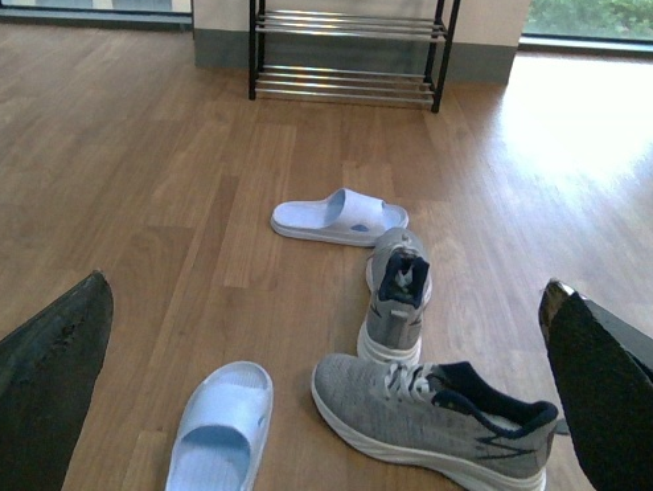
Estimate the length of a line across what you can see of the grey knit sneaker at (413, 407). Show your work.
Physical size ≈ 25.6 cm
Edge pixels: (313, 373), (548, 454)
Apparent size = sqrt((548 - 313)^2 + (454 - 373)^2) = 249 px
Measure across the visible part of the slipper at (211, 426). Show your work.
Physical size ≈ 9.3 cm
Edge pixels: (181, 419), (265, 440)
Apparent size = sqrt((265 - 181)^2 + (440 - 419)^2) = 87 px
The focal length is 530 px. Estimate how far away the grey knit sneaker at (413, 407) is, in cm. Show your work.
Distance from the camera = focal length * physical size / apparent size = 530 * 25.6 / 249 = 54.5 cm
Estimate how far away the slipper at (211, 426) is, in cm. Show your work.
Distance from the camera = focal length * physical size / apparent size = 530 * 9.3 / 87 = 56.7 cm
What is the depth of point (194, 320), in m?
0.769
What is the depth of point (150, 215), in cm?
98.3
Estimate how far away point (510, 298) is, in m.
0.814
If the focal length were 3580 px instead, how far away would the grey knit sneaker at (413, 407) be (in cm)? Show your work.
Distance from the camera = focal length * physical size / apparent size = 3580 * 25.6 / 249 = 368.1 cm
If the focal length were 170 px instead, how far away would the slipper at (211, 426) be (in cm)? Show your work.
Distance from the camera = focal length * physical size / apparent size = 170 * 9.3 / 87 = 18.2 cm
